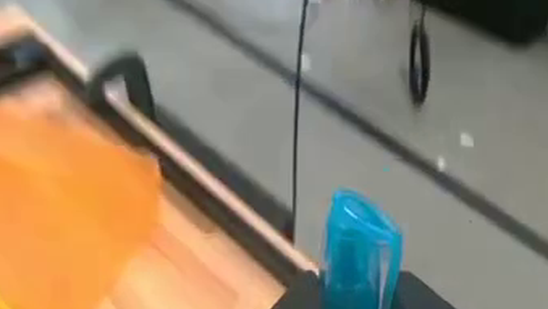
Need depth of the blue marker at pixel (356, 262) from the camera. Use centimetres. A rough figure will do. Digits only.
=> 9
How far back from the lens is the point at (102, 23)? Use centimetres. A rough figure will do. Digits only.
=> 235
The point at (359, 225) closer than 20 cm to the lens? Write 1 for yes and 0 for no.
=> 1
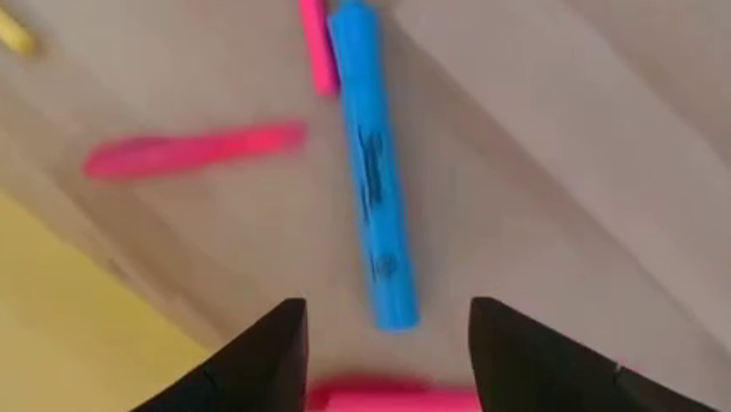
Need depth of the table at pixel (518, 243) from the camera. Use centimetres. A rough figure will do. Digits only.
=> 21
How far back from the lens is the point at (533, 373)? Use centimetres. A rough figure will do. Digits only.
=> 8
The point at (680, 29) closer than 8.7 cm to the lens? Write 1 for yes and 0 for no.
=> 0
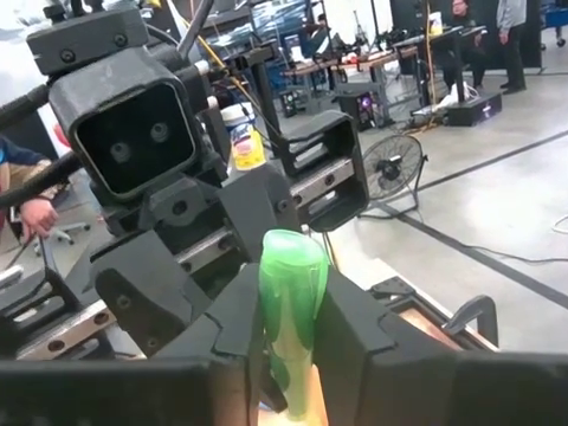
Need depth of the point at (509, 68) from the camera. Use centimetres. A rough figure will do. Digits only.
=> 482
How far back from the lens is the point at (2, 81)? Use centimetres. A rough figure will do. Digits only.
=> 449
The point at (514, 330) closer than 300 cm to the lens? Write 1 for yes and 0 for no.
=> 1
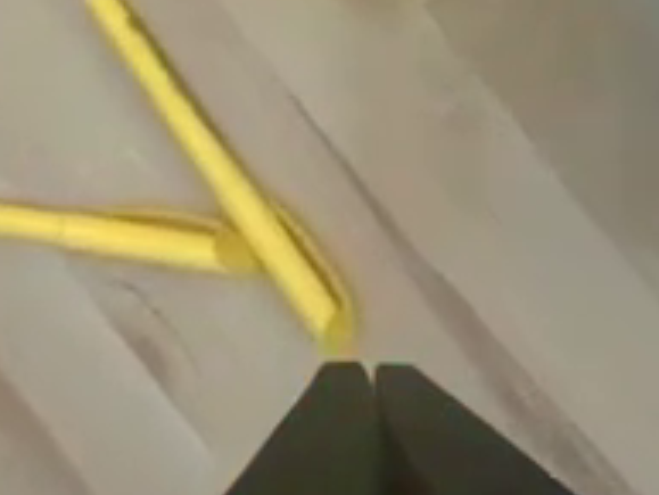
Need depth of the point at (117, 46) from the camera. Use centimetres. A rough figure will do. Digits only.
=> 33
How far back from the lens is the point at (199, 267)? Use centimetres. A rough figure will do. Digits only.
=> 35
The point at (278, 151) closer than 19 cm to the lens? Write 1 for yes and 0 for no.
=> 0
